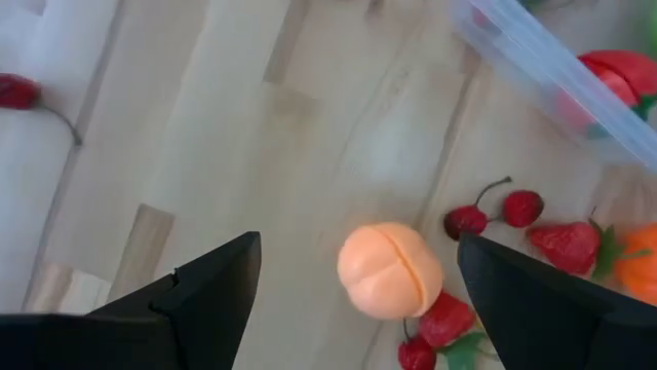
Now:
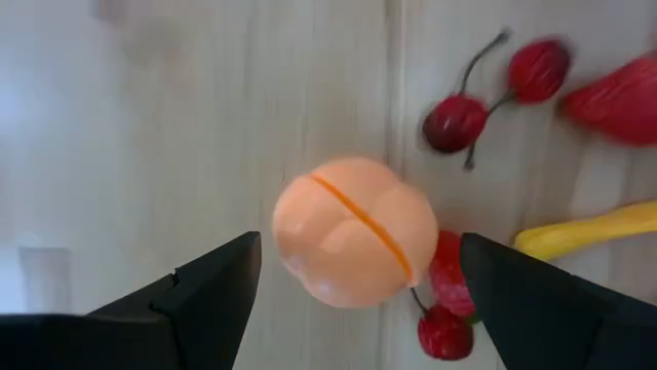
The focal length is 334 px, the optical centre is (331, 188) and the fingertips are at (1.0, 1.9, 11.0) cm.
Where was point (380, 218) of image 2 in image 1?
[415, 268]
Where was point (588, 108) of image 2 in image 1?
[544, 240]
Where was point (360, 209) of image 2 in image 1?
[405, 259]
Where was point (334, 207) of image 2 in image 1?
[388, 252]
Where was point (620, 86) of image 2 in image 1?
[564, 234]
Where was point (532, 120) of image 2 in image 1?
[511, 236]
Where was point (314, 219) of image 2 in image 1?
[373, 258]
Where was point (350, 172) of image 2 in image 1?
[402, 234]
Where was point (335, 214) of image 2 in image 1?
[388, 257]
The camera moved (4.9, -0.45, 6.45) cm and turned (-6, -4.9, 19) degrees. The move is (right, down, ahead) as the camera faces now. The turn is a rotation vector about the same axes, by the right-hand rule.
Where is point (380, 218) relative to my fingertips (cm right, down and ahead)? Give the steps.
Match in image 1: (415, 268)
Lens distortion: small
Corrected for the turn = (415, 268) rotated by (6, 4.9, -19) degrees = (460, 198)
Disparity in x = 460 − 380 = 80 px
Pixels from centre = 460 − 331 = 129 px
Depth = (focal length × move right − pixels from centre × move ahead) ÷ disparity = (334 × 4.9 − 129 × 6.45) ÷ 80 = (1636.6 − 832.05) ÷ 80 = 804.55 ÷ 80 = 10.1 cm
Right of the camera = (x − centre x) × depth ÷ focal length = (380 − 331) × 10.1 ÷ 334 = 1.5 cm
Down from the camera = (y − centre y) × depth ÷ focal length = (218 − 188) × 10.1 ÷ 334 = 0.9 cm
Offset = (right, down, depth) − fingertips = (1.5, 0.9, 10.1) − (1.0, 1.9, 11.0) = (0.5, -1.0, -0.9) cm
Between the fingers? maybe
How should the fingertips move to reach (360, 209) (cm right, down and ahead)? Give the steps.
Match in image 1: (405, 259)
Lens distortion: small
Corrected for the turn = (405, 259) rotated by (6, 4.9, -19) degrees = (448, 192)
Disparity in x = 448 − 360 = 88 px
Pixels from centre = 448 − 331 = 117 px
Depth = (focal length × move right − pixels from centre × move ahead) ÷ disparity = (334 × 4.9 − 117 × 6.45) ÷ 88 = (1636.6 − 754.65) ÷ 88 = 881.95 ÷ 88 = 10.0 cm
Right of the camera = (x − centre x) × depth ÷ focal length = (360 − 331) × 10.0 ÷ 334 = 0.9 cm
Down from the camera = (y − centre y) × depth ÷ focal length = (209 − 188) × 10.0 ÷ 334 = 0.6 cm
Offset = (right, down, depth) − fingertips = (0.9, 0.6, 10.0) − (1.0, 1.9, 11.0) = (-0.1, -1.3, -1.0) cm
Between the fingers? maybe
